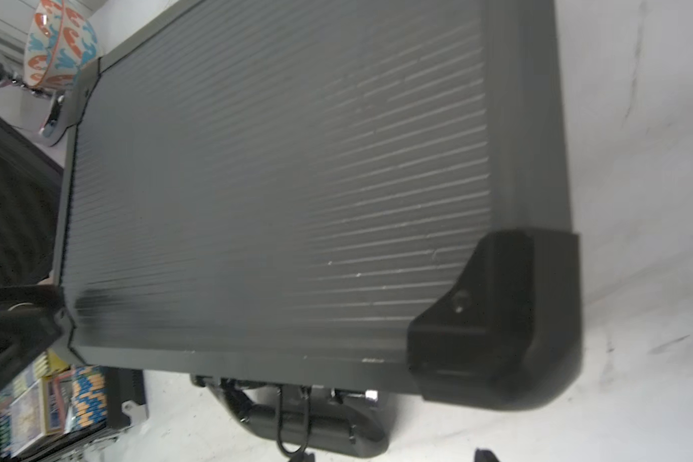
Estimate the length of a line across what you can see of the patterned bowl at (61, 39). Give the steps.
True size ≈ 12.3 cm
Edge pixels: (23, 77), (82, 13)
Size in pixels = √((82 − 23)² + (77 − 13)²) = 87 px
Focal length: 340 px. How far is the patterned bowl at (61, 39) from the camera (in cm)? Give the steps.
Depth = focal length × true size / size in pixels = 340 × 12.3 / 87 = 48.1 cm
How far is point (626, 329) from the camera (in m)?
0.168
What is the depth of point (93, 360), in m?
0.209
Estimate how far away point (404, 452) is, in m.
0.213
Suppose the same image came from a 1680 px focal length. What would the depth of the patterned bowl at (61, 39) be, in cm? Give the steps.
Depth = focal length × true size / size in pixels = 1680 × 12.3 / 87 = 237.5 cm
